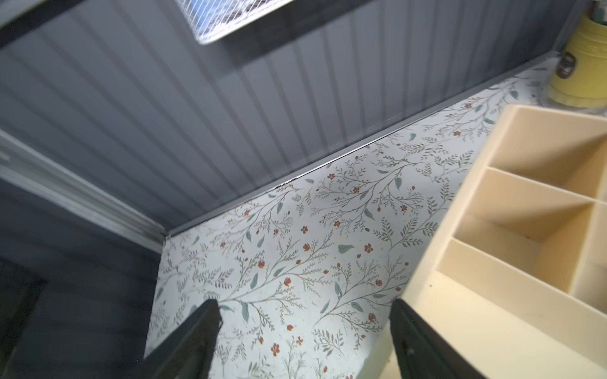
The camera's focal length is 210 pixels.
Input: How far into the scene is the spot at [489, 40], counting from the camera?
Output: approx. 49.1 cm
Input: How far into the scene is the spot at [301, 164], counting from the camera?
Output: approx. 60.5 cm
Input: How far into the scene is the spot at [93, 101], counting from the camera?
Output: approx. 37.4 cm
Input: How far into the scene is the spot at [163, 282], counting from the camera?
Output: approx. 51.8 cm
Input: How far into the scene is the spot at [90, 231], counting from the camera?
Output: approx. 47.7 cm
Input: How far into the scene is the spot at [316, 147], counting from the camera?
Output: approx. 57.3 cm
